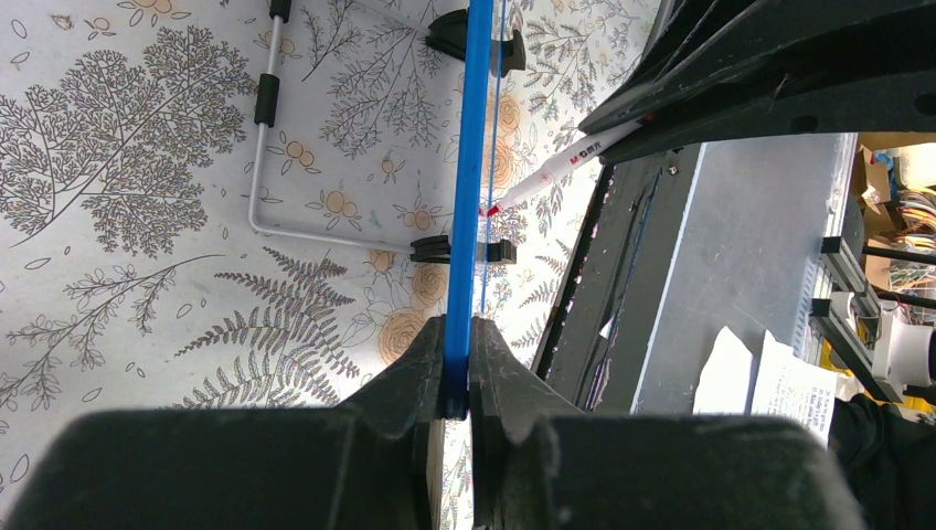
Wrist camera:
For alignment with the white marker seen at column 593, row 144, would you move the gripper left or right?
right
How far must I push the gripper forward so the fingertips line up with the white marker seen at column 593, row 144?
9.4 cm
